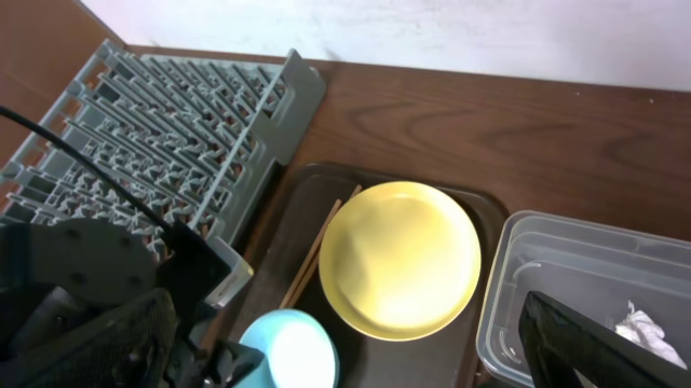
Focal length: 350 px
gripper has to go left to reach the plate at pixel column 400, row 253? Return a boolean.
False

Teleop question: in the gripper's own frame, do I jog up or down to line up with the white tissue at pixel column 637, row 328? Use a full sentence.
To aim directly at the white tissue at pixel column 637, row 328, the end effector must shift, in its own frame, down.

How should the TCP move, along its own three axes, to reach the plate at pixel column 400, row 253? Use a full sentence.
Measured from the fingertips in the end effector's frame, the plate at pixel column 400, row 253 lies 6.6 cm to the right, 16.8 cm down and 27.7 cm forward.

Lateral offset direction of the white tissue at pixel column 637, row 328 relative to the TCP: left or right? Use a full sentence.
With the gripper as reference, the white tissue at pixel column 637, row 328 sits to the right.

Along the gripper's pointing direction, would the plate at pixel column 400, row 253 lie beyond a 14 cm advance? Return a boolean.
True

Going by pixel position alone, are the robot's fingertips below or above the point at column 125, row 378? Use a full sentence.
In the picture, the robot's fingertips are above the point at column 125, row 378.

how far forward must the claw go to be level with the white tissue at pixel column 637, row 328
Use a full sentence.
Ignoring sideways offset, the white tissue at pixel column 637, row 328 is ahead of the fingertips along the gripper's axis by 15.6 cm.

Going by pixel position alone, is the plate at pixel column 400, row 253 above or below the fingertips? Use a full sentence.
The plate at pixel column 400, row 253 appears above the fingertips in the image.

